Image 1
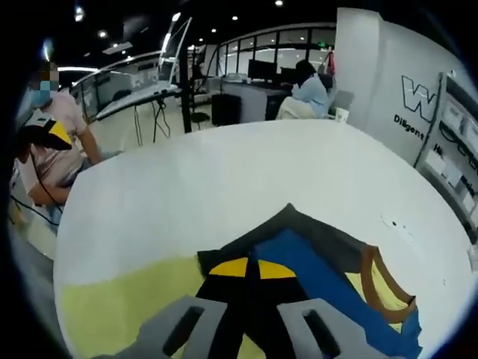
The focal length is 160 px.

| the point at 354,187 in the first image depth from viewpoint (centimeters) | 26.6 |
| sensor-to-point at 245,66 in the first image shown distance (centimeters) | 405.7 |
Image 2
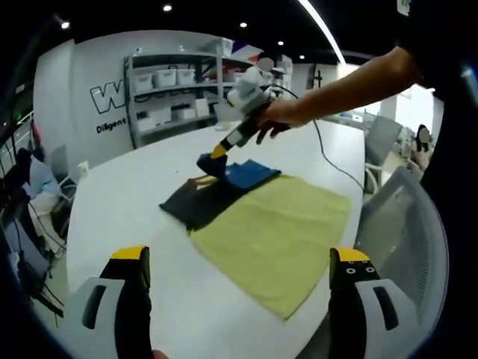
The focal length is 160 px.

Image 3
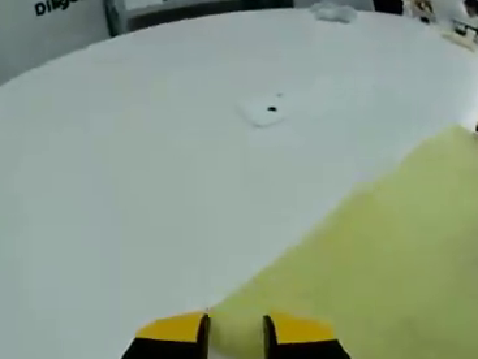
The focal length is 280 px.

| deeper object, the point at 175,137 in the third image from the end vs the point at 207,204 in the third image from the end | point at 175,137 in the third image from the end |
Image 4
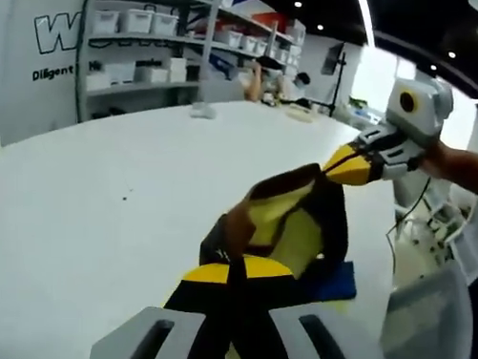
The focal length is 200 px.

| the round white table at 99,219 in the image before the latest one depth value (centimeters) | 17.8 |
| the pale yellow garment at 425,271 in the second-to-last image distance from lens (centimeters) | 13.6 |
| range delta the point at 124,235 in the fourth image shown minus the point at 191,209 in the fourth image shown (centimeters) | -10.3 |
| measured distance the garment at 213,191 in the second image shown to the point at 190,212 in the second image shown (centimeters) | 10.3 |
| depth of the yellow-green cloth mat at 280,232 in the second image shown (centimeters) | 30.2 |
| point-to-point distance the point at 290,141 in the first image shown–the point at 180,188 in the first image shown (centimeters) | 29.7 |
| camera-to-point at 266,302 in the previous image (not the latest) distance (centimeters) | 13.2 |
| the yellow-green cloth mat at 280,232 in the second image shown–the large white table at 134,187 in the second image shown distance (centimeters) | 48.8 |
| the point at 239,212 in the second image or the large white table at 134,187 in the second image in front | point at 239,212 in the second image |
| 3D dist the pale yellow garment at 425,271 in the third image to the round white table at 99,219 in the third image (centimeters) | 22.0 |
